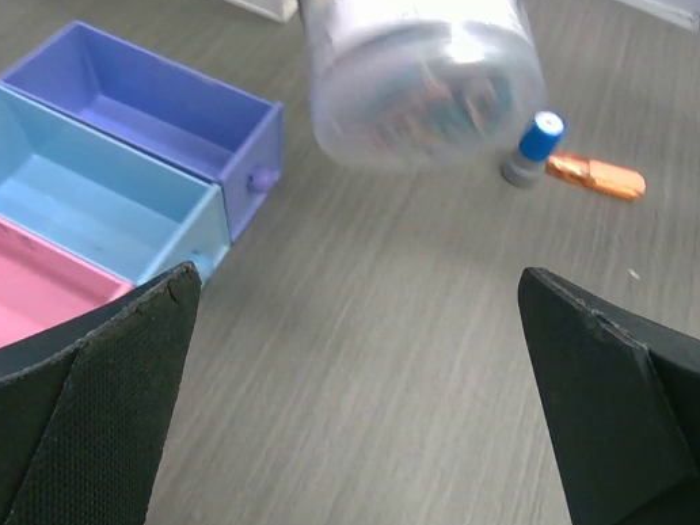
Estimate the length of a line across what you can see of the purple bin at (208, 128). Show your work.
True size ≈ 18.3 cm
Edges: (54, 36), (273, 184)
Size in the image = √((273 - 54)² + (184 - 36)²) = 264 px
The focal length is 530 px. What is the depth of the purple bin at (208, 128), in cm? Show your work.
Depth = focal length · true size / size in the image = 530 · 18.3 / 264 = 36.7 cm
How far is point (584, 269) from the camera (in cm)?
40.7
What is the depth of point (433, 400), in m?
0.338
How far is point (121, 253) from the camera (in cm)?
35.7
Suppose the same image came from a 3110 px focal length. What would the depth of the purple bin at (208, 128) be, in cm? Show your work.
Depth = focal length · true size / size in the image = 3110 · 18.3 / 264 = 215.6 cm
